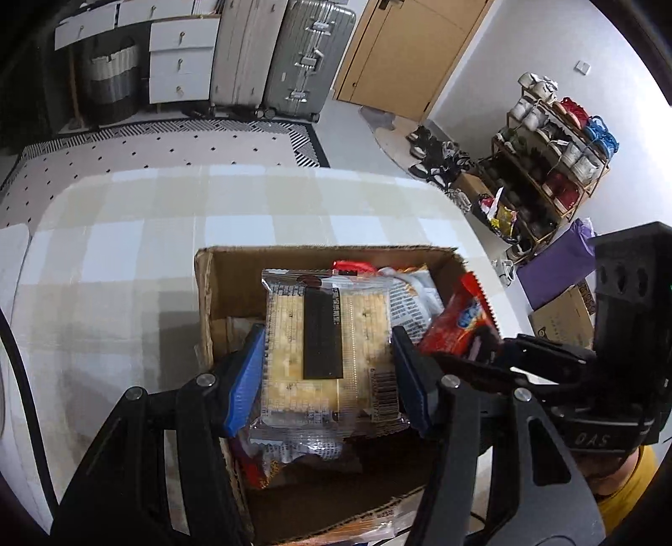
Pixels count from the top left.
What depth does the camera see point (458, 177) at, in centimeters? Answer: 138.0 centimeters
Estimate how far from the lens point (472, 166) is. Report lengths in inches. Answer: 63.5 inches
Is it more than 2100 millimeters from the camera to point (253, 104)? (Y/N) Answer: N
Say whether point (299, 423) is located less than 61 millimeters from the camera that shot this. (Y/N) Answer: N
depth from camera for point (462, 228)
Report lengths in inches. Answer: 17.0 inches
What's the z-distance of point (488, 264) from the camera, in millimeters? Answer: 400 millimeters
